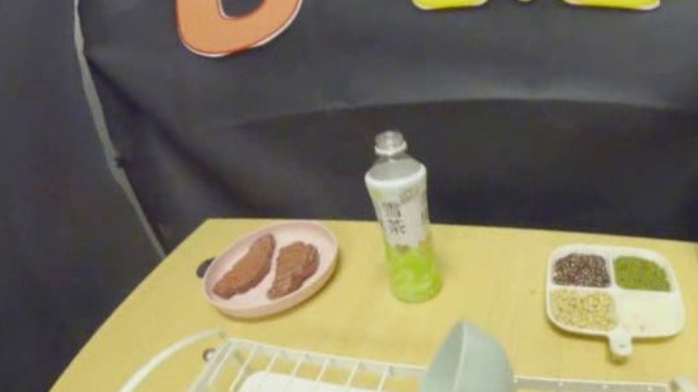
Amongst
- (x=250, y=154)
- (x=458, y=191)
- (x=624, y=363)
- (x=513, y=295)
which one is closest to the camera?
(x=624, y=363)

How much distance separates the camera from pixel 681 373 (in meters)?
0.280

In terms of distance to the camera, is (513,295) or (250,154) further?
(250,154)

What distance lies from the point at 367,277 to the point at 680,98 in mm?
528

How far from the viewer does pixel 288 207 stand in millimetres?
808

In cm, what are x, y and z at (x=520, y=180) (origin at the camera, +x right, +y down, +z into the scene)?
(25.8, -3.3, 60.9)

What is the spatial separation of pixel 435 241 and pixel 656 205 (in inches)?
14.08

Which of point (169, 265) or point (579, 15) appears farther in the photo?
point (169, 265)

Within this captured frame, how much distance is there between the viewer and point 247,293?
1.789ft

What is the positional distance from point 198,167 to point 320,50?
38.1 centimetres

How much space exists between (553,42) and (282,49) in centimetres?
40.9

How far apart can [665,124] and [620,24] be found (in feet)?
0.601

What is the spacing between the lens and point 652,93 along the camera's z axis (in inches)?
18.24

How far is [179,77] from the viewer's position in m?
0.743

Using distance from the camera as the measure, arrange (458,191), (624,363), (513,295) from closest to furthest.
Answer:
(624,363), (513,295), (458,191)

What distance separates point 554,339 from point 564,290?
3.15 inches

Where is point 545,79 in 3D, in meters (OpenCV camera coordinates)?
(0.256, -0.202, 0.525)

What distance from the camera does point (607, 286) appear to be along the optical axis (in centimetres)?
41.4

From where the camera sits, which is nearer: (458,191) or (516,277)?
(516,277)

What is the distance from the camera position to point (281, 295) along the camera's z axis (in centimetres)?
50.9

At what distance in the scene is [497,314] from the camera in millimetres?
427

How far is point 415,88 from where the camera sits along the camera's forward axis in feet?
2.001

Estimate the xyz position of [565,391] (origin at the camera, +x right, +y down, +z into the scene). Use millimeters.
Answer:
(167, 173, 264)
